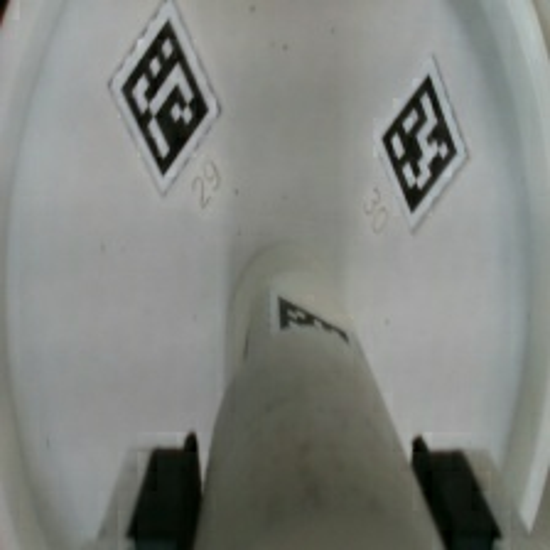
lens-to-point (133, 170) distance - 0.122 m
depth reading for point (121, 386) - 0.130 m
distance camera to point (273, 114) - 0.125 m
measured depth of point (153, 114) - 0.121 m
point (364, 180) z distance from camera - 0.132 m
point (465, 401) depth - 0.148 m
